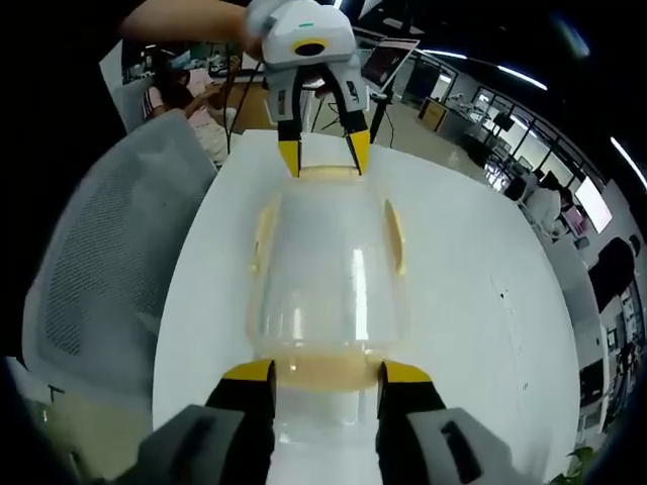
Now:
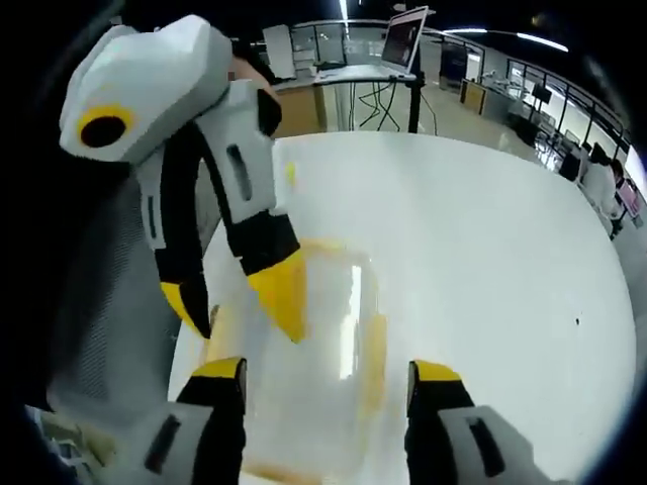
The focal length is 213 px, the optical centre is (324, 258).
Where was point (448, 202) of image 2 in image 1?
[397, 199]
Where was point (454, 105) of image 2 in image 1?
[411, 120]
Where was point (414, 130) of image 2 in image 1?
[373, 140]
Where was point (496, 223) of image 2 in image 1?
[434, 218]
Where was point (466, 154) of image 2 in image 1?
[416, 165]
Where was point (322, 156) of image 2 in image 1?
hidden
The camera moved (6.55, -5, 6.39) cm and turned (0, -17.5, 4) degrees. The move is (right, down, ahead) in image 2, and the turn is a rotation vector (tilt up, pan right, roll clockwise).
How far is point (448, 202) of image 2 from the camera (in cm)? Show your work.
In image 1: (397, 199)
Lens distortion: too large to triangulate
Depth ≈ 28.9 cm
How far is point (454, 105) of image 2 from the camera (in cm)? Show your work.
In image 1: (411, 120)
Lens distortion: too large to triangulate
Depth ≈ 277.7 cm
